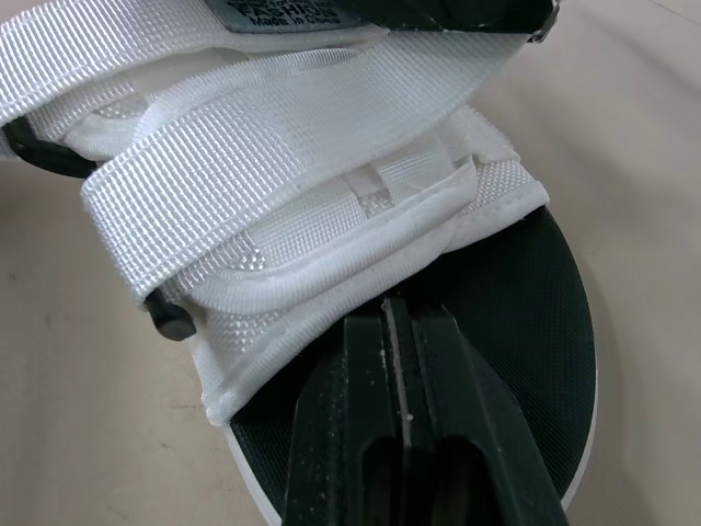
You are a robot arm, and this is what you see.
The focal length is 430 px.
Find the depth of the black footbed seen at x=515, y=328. Around 100 millimeters.
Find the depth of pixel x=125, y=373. Around 119 millimeters.
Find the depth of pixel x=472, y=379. Around 63 millimeters.
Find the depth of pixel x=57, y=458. Around 107 millimeters.
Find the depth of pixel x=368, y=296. Around 85 millimeters.
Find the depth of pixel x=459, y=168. Around 98 millimeters.
